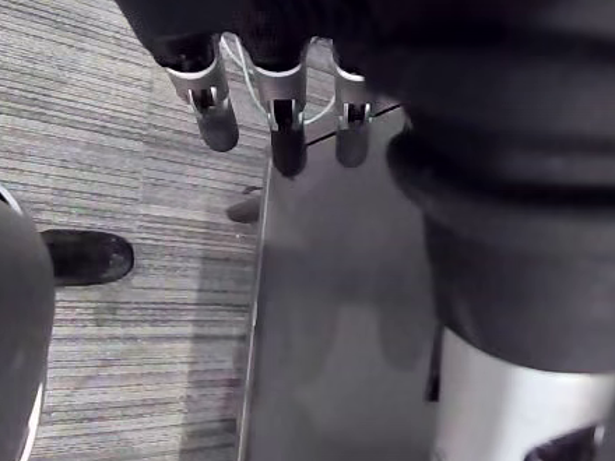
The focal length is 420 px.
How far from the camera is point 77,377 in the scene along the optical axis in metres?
0.538

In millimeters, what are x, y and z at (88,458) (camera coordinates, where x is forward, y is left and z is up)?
(542, 267, -282)

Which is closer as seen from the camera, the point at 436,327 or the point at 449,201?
the point at 449,201

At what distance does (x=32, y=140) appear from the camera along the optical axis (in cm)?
52.9

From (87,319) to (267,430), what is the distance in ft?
0.996

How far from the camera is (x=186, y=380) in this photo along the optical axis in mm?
594

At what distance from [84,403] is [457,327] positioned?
58.7 cm

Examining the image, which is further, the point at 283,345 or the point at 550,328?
the point at 283,345

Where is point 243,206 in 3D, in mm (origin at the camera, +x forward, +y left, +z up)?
(625, 92, 34)

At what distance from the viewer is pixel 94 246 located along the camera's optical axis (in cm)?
51.6

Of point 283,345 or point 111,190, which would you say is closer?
point 283,345

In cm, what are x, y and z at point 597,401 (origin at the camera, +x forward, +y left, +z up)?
(6.5, -4.6, -2.7)

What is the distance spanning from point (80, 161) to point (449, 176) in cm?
57.6

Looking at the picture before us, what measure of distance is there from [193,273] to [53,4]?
375 millimetres

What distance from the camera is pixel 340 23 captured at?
6.7 centimetres

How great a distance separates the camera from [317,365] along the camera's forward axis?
0.987 feet

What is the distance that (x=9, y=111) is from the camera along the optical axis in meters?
0.521

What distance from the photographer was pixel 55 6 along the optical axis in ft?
1.771

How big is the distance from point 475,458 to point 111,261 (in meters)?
0.520

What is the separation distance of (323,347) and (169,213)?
0.365 meters

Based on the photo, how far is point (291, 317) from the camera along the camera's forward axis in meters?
0.343

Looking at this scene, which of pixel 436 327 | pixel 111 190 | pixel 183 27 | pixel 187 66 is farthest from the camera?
pixel 111 190

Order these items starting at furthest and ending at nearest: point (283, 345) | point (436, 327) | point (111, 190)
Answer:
point (111, 190) → point (283, 345) → point (436, 327)
